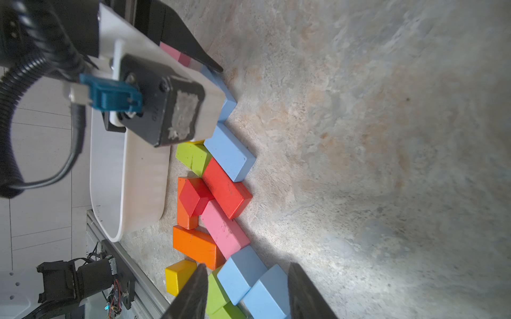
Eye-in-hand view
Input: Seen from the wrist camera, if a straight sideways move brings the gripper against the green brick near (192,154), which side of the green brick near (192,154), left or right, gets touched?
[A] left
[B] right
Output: B
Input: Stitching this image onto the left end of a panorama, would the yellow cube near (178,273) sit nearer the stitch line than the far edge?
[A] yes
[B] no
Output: B
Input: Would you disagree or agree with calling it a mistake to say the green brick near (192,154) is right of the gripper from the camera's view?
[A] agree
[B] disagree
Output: A
